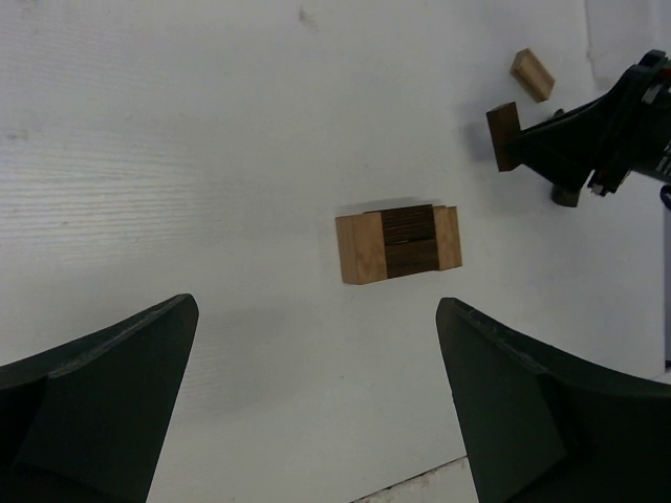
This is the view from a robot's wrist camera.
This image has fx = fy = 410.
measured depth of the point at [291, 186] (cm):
34.5
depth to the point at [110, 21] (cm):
27.9
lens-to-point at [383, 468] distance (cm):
39.7
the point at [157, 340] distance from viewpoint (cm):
11.8
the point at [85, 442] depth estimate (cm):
8.4
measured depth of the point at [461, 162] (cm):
43.5
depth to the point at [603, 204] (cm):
56.0
